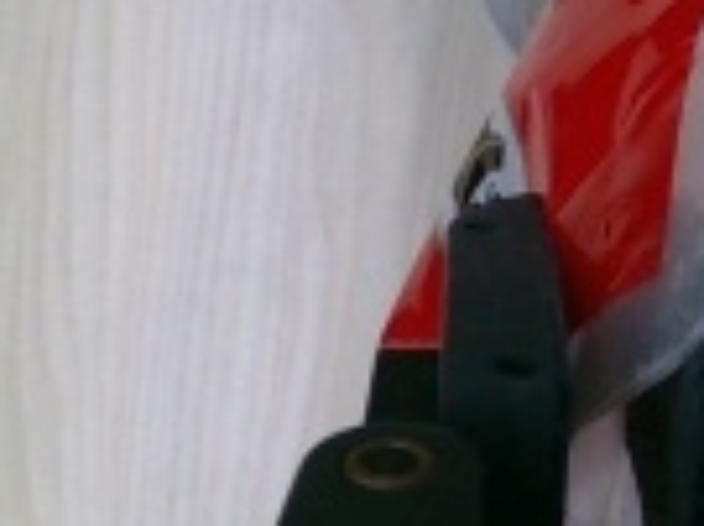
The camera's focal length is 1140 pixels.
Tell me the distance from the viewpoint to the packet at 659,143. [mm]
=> Around 97 mm.
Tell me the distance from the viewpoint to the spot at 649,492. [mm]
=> Around 92 mm.
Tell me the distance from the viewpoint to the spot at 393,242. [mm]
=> Around 392 mm.
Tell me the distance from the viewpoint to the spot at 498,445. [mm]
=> Around 84 mm.
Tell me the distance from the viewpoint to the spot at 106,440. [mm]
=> Around 420 mm.
